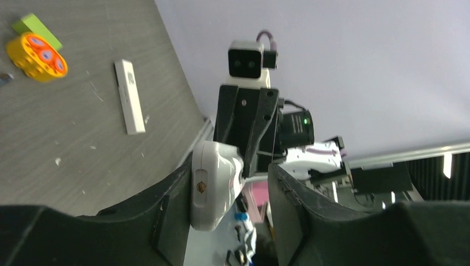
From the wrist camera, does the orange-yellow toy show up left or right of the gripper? left
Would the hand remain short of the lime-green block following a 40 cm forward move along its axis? no
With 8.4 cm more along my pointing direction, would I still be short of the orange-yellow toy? yes
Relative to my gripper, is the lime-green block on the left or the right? left
